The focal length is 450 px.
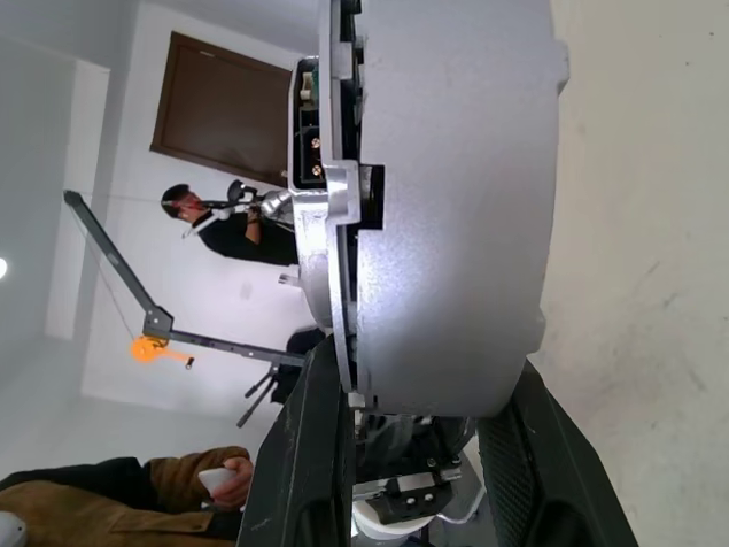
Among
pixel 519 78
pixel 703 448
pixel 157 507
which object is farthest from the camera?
pixel 157 507

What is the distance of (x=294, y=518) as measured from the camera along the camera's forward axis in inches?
2.29

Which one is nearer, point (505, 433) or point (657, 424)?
point (505, 433)

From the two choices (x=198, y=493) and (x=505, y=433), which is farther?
(x=198, y=493)

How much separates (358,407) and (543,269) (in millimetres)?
36

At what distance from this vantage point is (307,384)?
0.246 ft

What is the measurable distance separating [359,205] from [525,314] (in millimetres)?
28

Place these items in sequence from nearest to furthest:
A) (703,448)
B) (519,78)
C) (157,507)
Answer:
(519,78), (703,448), (157,507)

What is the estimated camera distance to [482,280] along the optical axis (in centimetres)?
6.3

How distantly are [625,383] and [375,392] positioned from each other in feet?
0.678

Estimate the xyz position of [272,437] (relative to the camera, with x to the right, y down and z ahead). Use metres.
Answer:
(-0.014, 0.025, 0.068)

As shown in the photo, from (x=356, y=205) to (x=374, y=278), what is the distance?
0.011 meters

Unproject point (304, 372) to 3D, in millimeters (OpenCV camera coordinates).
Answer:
(-10, 17, 79)

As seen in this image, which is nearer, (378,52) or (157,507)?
(378,52)

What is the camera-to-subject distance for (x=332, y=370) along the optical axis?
7.8cm

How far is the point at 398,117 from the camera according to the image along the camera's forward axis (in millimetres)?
61

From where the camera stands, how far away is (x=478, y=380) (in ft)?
0.225

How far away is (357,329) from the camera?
0.066m

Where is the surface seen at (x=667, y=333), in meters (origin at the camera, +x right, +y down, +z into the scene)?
(0.141, 0.028, 0.211)

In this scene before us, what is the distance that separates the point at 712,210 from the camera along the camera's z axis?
203 millimetres

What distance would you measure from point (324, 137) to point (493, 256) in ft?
0.095

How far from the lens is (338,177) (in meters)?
0.064

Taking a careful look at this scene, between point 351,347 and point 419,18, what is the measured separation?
0.048 metres
